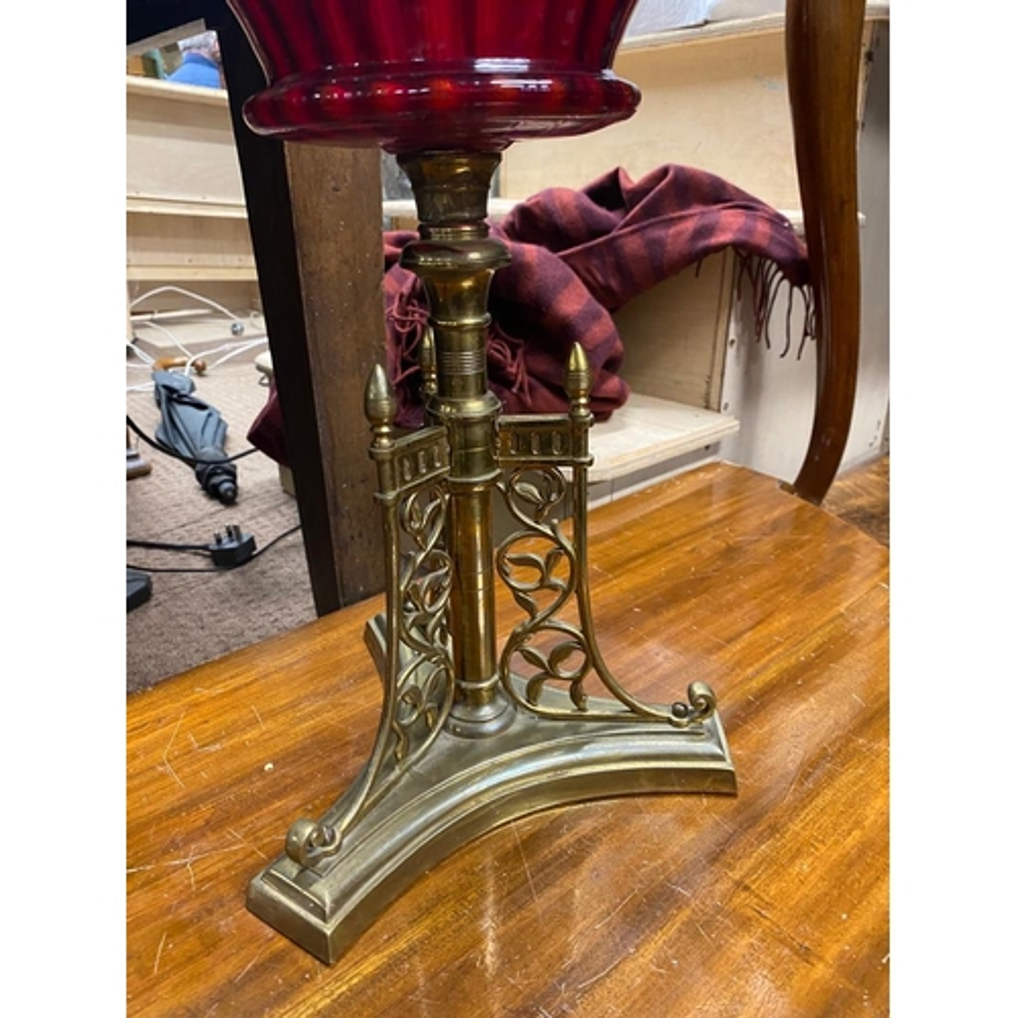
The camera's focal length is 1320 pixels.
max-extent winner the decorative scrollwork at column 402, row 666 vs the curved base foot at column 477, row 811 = The curved base foot.
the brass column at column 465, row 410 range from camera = 0.548 m.
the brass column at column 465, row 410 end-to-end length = 0.242 m.
